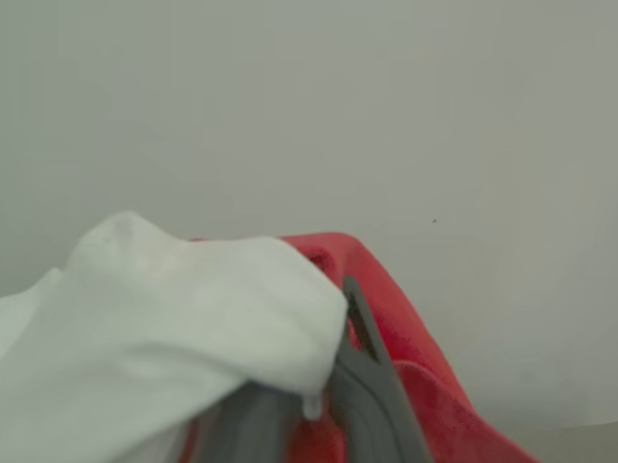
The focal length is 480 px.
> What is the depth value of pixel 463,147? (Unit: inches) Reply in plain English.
The distance between the lens and pixel 463,147 is 20.0 inches.
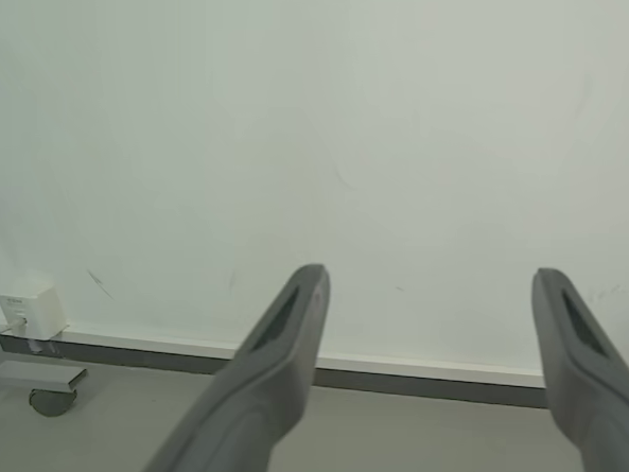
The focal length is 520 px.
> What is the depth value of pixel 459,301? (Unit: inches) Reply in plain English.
The distance between the lens and pixel 459,301 is 28.8 inches.
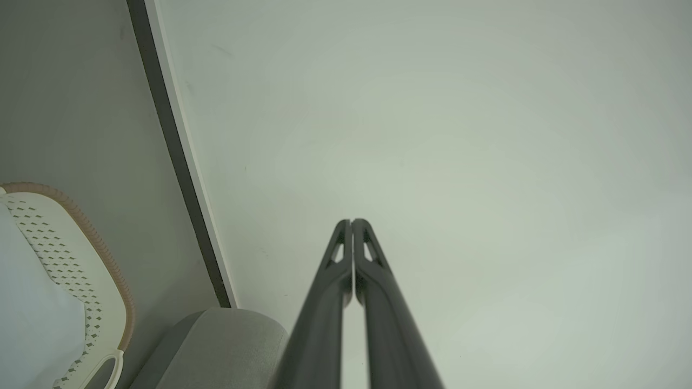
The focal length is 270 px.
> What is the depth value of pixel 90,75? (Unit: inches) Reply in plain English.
The distance between the lens and pixel 90,75 is 18.3 inches.
